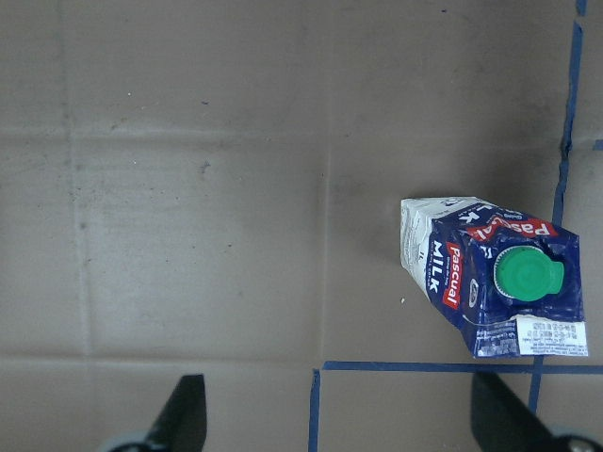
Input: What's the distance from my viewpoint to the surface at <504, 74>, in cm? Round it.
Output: Maybe 42 cm.
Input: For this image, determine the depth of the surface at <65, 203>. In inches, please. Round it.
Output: 17 in from the camera.
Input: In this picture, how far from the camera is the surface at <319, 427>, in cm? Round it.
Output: Somewhere near 48 cm.
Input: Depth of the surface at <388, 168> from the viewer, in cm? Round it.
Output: Around 44 cm.
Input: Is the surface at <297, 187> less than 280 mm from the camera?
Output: No
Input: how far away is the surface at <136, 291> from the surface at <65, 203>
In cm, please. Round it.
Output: Close to 11 cm.
